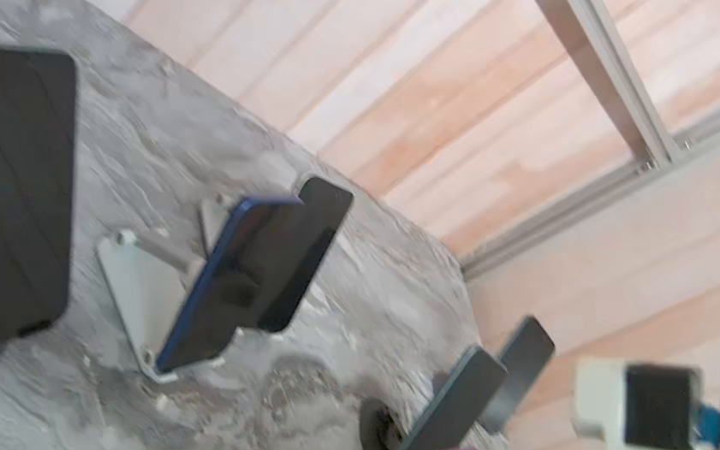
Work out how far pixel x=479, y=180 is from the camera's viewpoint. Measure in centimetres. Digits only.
91.9

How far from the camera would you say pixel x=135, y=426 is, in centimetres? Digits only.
39.9

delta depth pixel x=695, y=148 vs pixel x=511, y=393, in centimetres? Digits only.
14.2

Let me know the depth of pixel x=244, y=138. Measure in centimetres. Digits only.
68.3

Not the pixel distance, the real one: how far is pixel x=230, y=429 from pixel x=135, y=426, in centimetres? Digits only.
8.6

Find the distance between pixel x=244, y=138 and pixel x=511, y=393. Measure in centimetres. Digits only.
45.4

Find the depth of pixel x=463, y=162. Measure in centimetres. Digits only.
88.2

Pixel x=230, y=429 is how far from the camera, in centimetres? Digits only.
46.3

